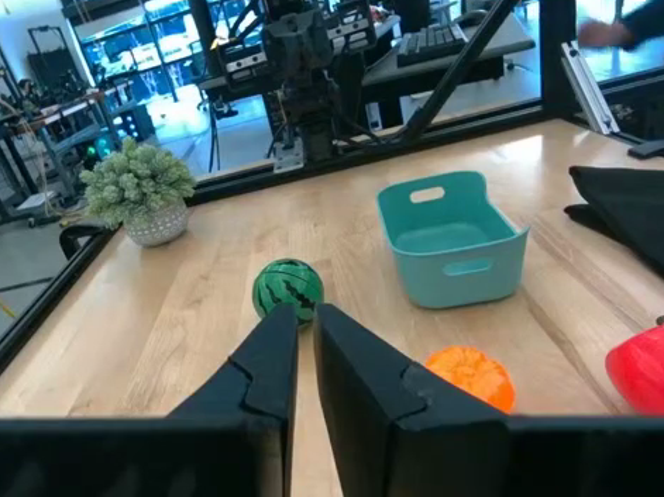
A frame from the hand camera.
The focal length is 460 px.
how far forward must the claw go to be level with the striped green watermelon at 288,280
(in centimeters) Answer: Estimated 23.8 centimeters.
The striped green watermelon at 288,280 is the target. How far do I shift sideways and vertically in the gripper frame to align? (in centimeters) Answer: Move the gripper 0.7 centimeters right and 9.4 centimeters down.
